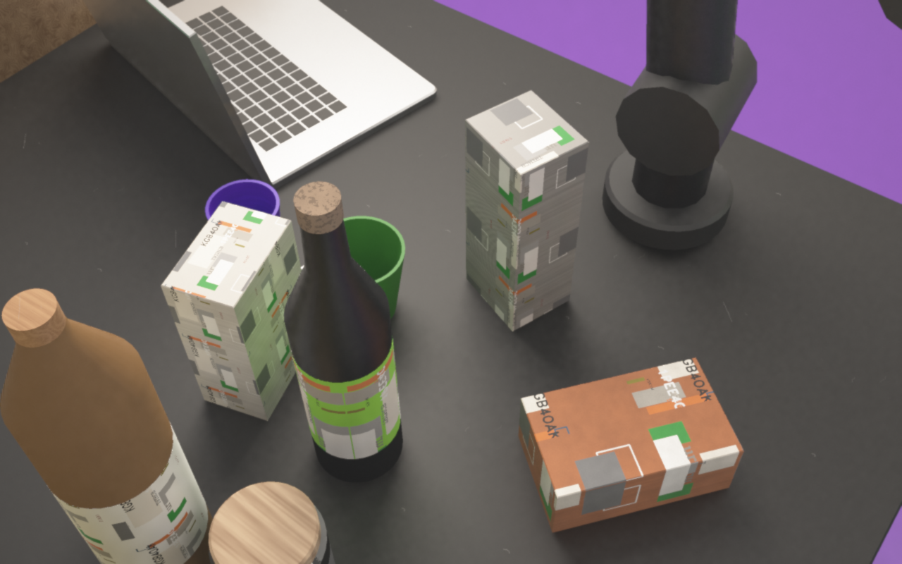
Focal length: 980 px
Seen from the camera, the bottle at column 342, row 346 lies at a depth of 68.1 centimetres.
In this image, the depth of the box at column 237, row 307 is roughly 74.8 centimetres.
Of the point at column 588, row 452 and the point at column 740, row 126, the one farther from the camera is the point at column 740, row 126.
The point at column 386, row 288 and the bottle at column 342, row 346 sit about 20.2 centimetres from each other.
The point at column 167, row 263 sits 98.6 centimetres from the camera.
